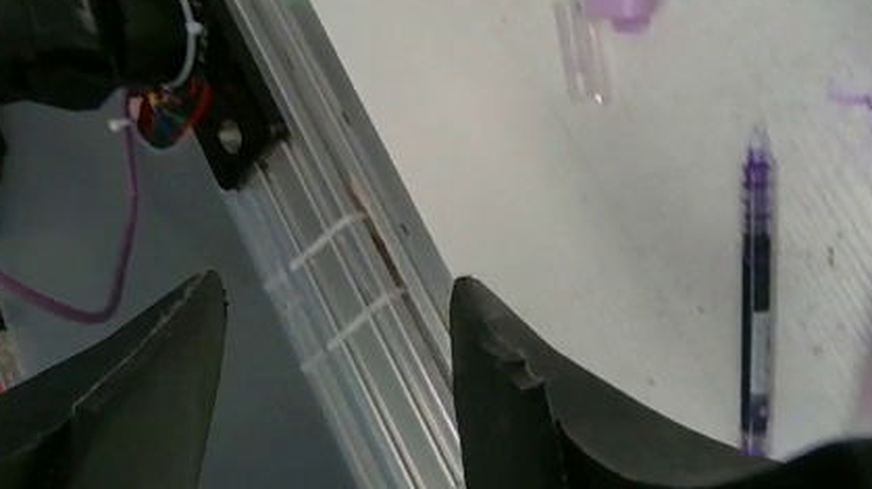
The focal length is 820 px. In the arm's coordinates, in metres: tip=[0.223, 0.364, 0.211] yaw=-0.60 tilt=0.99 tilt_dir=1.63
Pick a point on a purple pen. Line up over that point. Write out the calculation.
Purple pen: pixel (756, 236)
Going straight down, the gripper lands at: (735, 183)
Error right in the image ≈ 0.010 m
Error up in the image ≈ -0.017 m
Image right, in the arm's axes = (cos(yaw), sin(yaw)) = (cos(-0.60), sin(-0.60)) = (0.825, -0.565)
Image up, in the arm's axes = (-sin(yaw), cos(yaw)) = (0.565, 0.825)
Move = error right * image right + error up * image up = 0.010 * (0.825, -0.565) + (-0.017) * (0.565, 0.825) = (-0.001, -0.020) m
Target = tip + move = (0.223, 0.364) + (-0.001, -0.020) = (0.222, 0.344) m
Length of the move = sqrt((-0.001)^2 + (-0.020)^2) = 0.02002 m
Lined up before moving (within 0.02 m)? 0.02002 >= 0.02, so no
